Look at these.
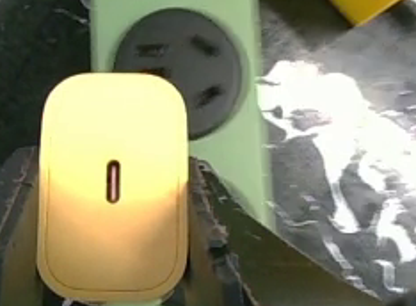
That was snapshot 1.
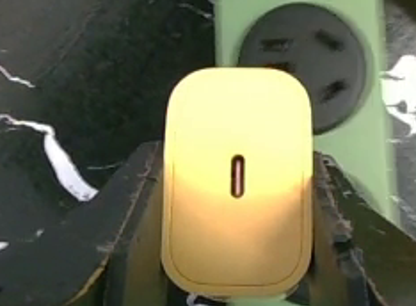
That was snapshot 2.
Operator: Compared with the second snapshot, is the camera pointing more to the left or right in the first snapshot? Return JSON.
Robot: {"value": "right"}
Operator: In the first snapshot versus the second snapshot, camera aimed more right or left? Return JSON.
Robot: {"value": "right"}
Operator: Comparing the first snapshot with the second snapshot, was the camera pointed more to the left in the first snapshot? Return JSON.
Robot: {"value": "no"}
